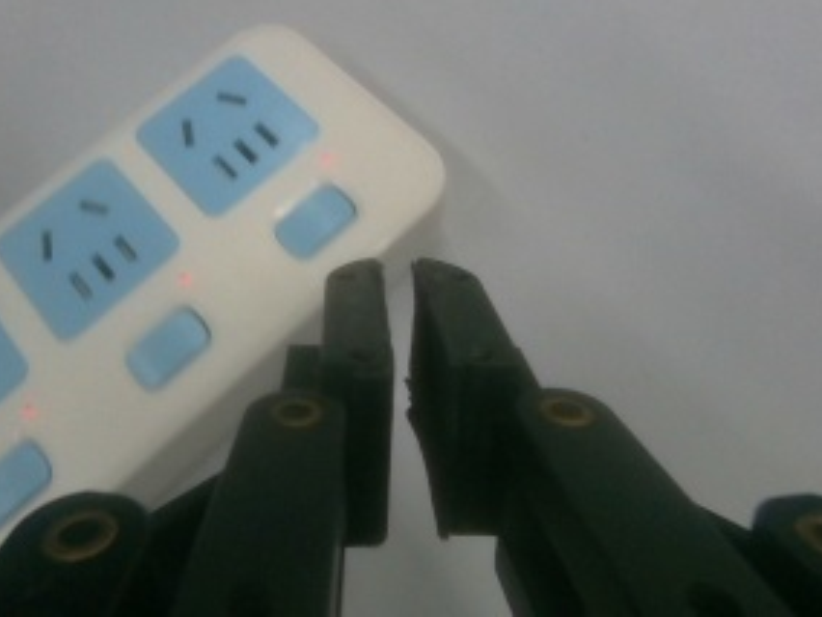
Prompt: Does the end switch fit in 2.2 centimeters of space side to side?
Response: yes

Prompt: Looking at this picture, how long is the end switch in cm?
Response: 1.8 centimeters

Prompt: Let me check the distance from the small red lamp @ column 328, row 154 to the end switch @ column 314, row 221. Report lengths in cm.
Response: 1.7 centimeters

